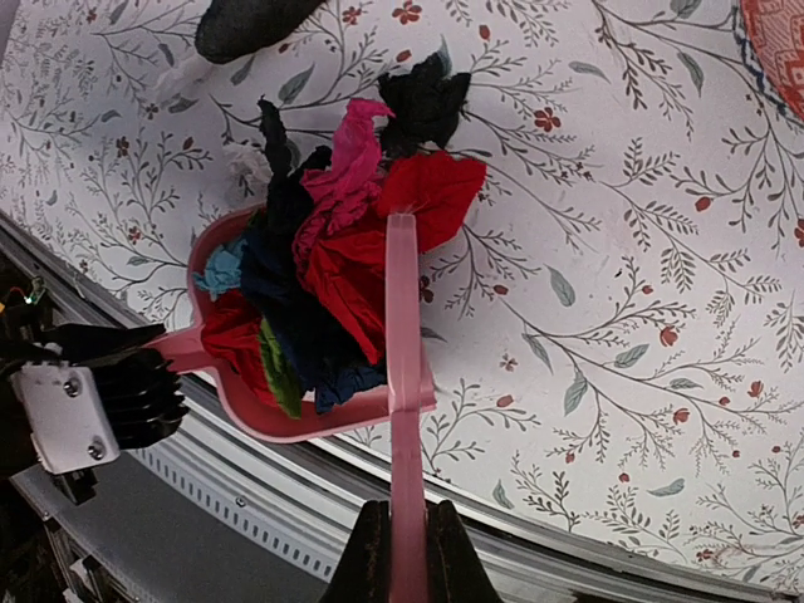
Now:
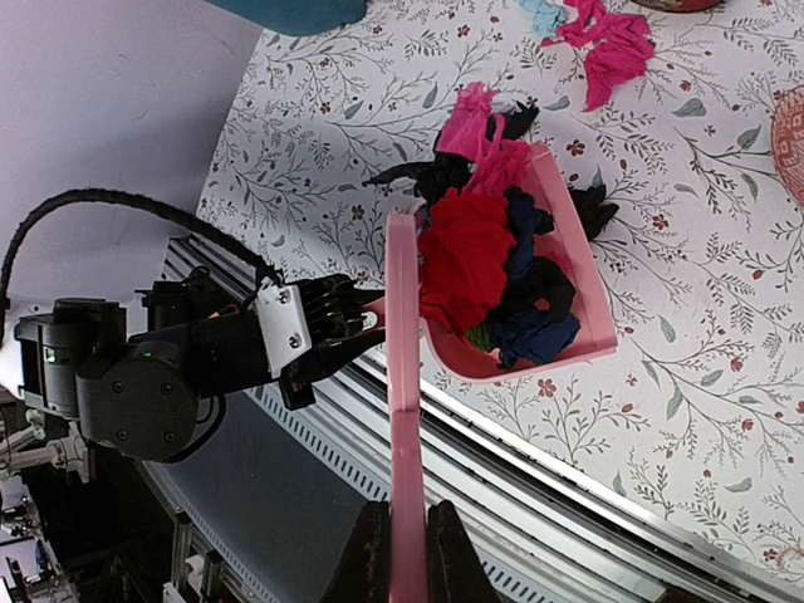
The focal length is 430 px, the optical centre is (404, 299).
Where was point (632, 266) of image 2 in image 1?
[502, 190]
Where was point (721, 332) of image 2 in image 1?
[647, 290]
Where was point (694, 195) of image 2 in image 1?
[602, 79]
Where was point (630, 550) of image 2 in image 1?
[526, 561]
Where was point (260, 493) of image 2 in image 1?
[104, 498]
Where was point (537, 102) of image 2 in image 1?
out of view
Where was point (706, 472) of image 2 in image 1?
[623, 477]
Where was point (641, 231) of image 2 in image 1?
[515, 135]
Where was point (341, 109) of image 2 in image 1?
[106, 14]
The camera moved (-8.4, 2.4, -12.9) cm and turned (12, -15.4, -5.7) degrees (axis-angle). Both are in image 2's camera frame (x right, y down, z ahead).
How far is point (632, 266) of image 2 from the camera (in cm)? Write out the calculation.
Same point in image 1: (502, 190)
Lens distortion: too large to triangulate
Estimated depth ≈ 34.1 cm
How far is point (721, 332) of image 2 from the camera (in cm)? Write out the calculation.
Same point in image 1: (647, 290)
Lens distortion: too large to triangulate
Estimated depth ≈ 29.8 cm
